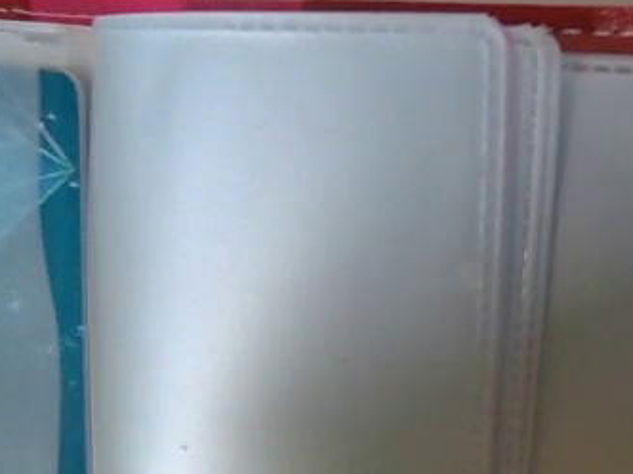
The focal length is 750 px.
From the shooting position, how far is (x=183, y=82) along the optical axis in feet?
0.30

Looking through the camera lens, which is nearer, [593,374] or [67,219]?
[593,374]

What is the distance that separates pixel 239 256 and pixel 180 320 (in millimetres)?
12

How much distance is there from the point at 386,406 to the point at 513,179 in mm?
30

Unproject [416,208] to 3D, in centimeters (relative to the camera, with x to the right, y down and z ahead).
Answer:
(1.1, -0.3, 8.2)

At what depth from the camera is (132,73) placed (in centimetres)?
9.4

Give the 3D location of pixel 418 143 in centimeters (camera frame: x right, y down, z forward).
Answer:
(1.1, -1.0, 8.1)

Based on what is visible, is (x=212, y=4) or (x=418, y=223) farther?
(x=212, y=4)

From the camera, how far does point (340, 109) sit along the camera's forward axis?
0.08m

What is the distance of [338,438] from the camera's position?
0.293 ft

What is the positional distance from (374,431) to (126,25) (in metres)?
0.06

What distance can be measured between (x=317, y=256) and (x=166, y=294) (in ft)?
0.07

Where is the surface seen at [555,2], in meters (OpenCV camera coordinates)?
(0.026, -0.026, 0.082)

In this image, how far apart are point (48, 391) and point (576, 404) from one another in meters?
0.07

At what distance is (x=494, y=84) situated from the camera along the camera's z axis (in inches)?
3.03

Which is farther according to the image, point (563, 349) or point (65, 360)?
point (65, 360)

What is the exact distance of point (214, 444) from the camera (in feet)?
0.32

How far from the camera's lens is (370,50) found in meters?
0.08

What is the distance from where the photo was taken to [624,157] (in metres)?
0.07

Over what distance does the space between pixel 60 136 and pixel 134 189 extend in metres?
0.01

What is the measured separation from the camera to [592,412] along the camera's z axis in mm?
79
